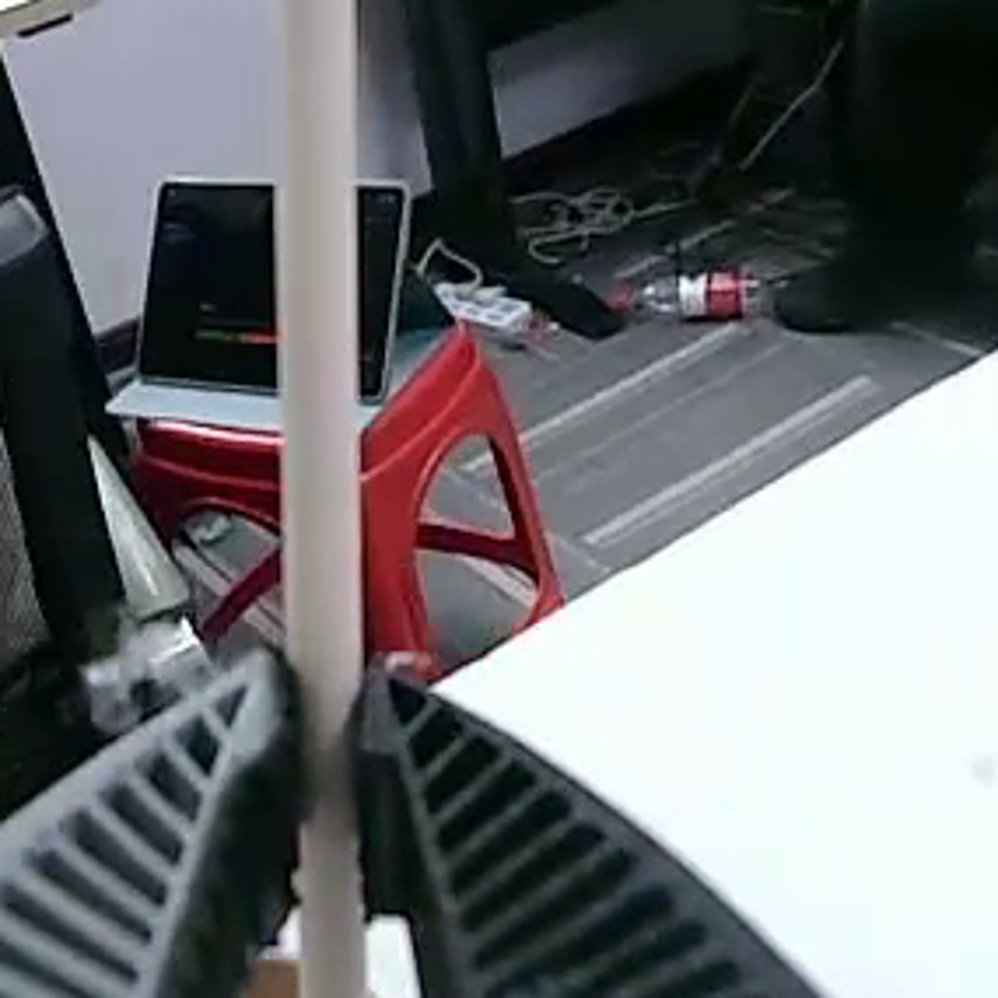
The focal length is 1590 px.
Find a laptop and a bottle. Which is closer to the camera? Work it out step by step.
Laptop: at (208, 344), depth: about 122.4 cm
Bottle: at (705, 295), depth: about 204.7 cm
Depths: 122.4 < 204.7
Closer to the camera: laptop
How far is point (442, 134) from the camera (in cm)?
223.6
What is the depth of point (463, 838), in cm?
10.5
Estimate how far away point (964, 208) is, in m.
1.894
